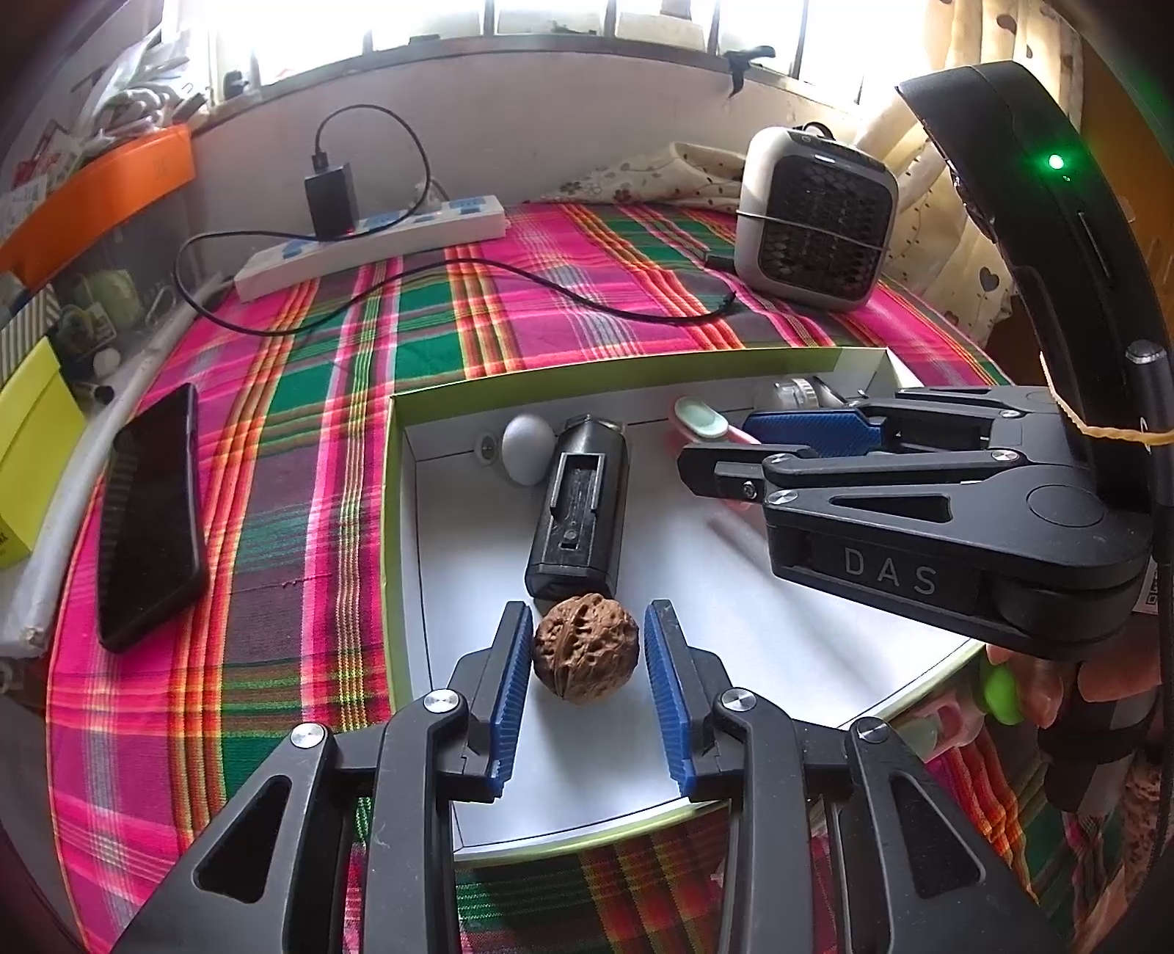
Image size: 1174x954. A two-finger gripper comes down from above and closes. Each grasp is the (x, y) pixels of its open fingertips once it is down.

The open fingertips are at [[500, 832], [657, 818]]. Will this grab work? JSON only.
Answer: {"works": false, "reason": "too_narrow"}

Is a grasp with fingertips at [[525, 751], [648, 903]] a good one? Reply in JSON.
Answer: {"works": true}

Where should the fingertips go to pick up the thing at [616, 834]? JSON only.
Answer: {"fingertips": [[566, 786], [593, 879]]}

